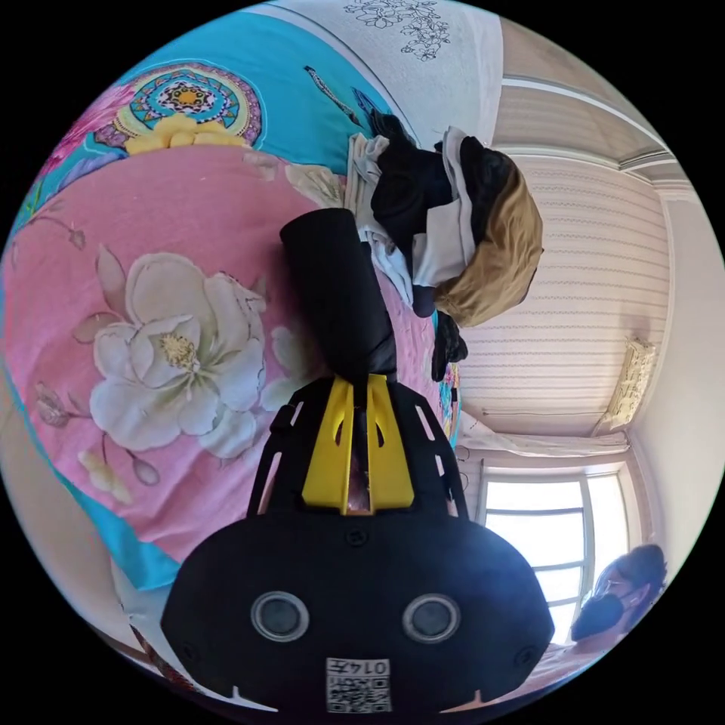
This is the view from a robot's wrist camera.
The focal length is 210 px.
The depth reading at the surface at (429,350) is 30.6 inches.
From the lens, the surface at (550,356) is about 69.2 inches away.
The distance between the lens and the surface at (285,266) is 6.8 inches.
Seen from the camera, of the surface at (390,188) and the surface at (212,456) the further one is the surface at (390,188).
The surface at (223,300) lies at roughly 5.0 inches from the camera.
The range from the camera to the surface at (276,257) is 6.4 inches.
